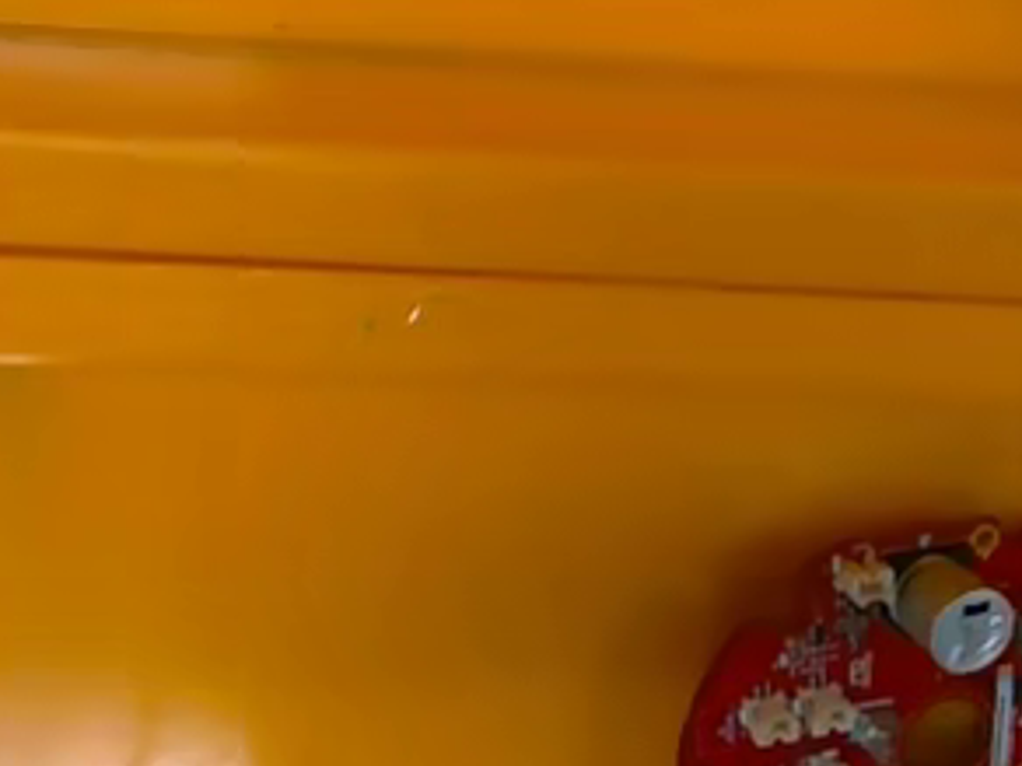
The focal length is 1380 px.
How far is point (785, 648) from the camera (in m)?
0.248
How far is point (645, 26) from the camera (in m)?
0.228
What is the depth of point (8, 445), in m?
0.249
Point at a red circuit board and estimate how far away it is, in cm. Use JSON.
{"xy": [911, 746], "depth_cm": 26.4}
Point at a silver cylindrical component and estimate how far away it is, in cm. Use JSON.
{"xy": [950, 613], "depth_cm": 23.4}
